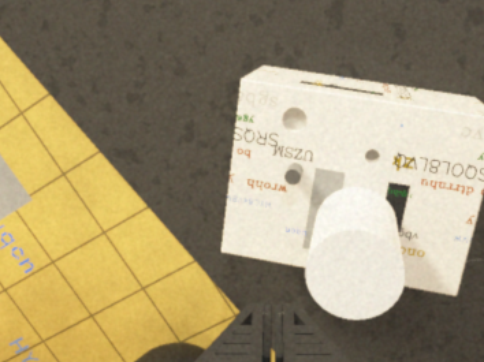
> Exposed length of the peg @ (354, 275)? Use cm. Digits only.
4.2
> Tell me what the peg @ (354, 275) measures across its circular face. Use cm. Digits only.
2.9
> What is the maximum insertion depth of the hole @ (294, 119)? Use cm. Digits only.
0.4
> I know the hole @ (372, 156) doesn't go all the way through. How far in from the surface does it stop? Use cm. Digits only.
0.4
